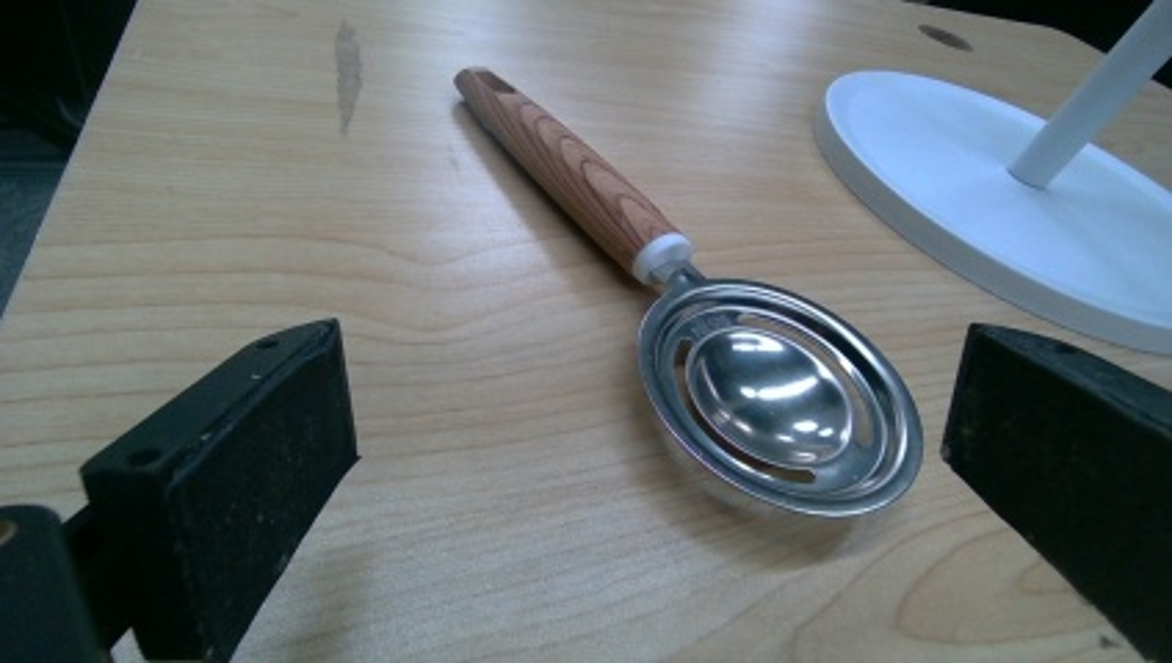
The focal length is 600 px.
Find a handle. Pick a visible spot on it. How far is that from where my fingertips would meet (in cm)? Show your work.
Where the fingertips would meet: pixel (640, 342), depth ≈ 11.2 cm
Handle: pixel (601, 200), depth ≈ 17.8 cm
Ahead = object depth − fingertip depth = 17.8 − 11.2 = 6.6 cm
Right of the fingertips ≈ -0.6 cm
Down from the fingertips ≈ -4.1 cm
Straight-line distance = √(ahead² + right² + down²) = √(6.6² + (-0.6)² + (-4.1)²) = 7.8 cm
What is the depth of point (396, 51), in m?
0.249
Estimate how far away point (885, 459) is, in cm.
13.9
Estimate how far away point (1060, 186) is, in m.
0.294
